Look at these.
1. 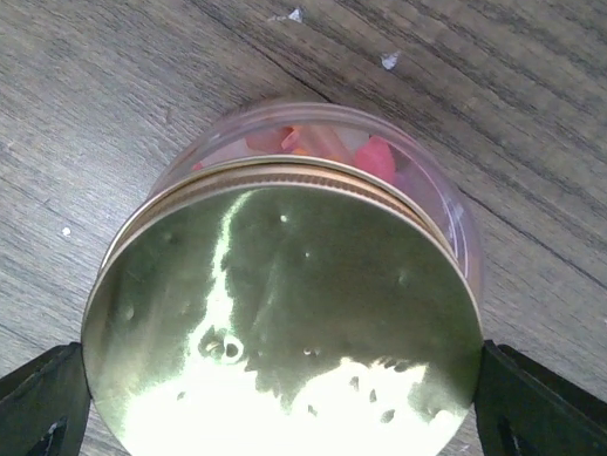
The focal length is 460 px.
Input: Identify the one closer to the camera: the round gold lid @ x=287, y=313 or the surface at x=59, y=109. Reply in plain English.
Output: The nearer one is the round gold lid @ x=287, y=313.
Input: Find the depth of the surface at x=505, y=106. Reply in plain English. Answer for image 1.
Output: That's 0.157 meters.
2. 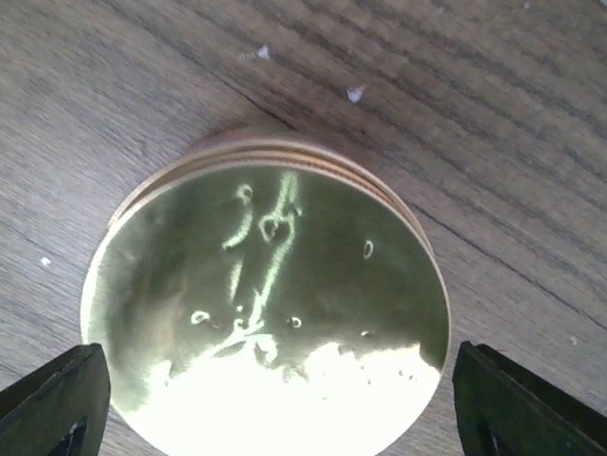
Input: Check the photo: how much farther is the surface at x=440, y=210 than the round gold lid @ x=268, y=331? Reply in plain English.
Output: My estimate is 0.069 meters.
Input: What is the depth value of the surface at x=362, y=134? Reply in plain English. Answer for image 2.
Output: I'd estimate 0.160 meters.
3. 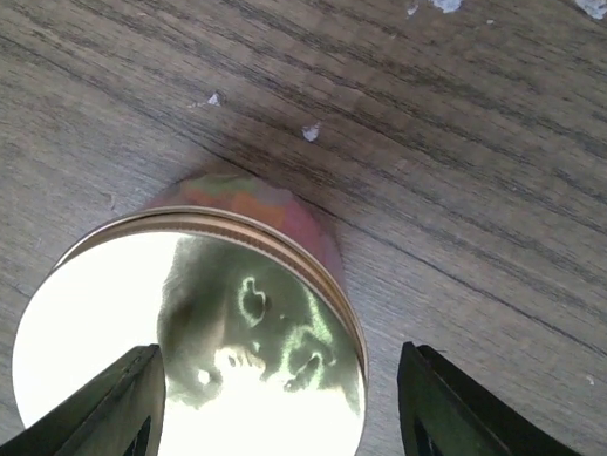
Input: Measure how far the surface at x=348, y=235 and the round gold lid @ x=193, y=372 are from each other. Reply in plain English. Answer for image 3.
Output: 0.077 meters or so.
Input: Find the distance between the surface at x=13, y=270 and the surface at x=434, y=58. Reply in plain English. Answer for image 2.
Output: approx 0.168 meters
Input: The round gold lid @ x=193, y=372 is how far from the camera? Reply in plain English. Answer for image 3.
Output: The camera is 0.101 meters from the round gold lid @ x=193, y=372.
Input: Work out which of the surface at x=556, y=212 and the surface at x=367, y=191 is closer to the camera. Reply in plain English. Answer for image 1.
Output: The surface at x=367, y=191 is the nearer one.
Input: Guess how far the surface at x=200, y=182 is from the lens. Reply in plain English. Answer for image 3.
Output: Looks like 0.140 meters.
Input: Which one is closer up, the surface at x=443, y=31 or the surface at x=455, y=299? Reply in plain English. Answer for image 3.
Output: The surface at x=443, y=31 is closer.
